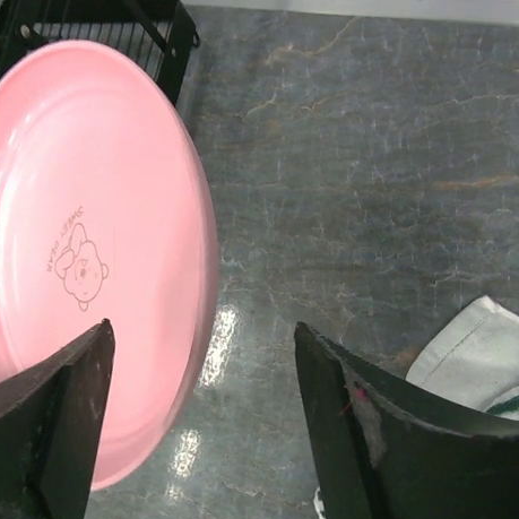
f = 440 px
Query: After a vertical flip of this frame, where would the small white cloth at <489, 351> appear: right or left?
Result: right
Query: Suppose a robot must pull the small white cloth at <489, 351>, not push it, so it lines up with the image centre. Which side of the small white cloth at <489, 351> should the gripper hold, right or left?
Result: left
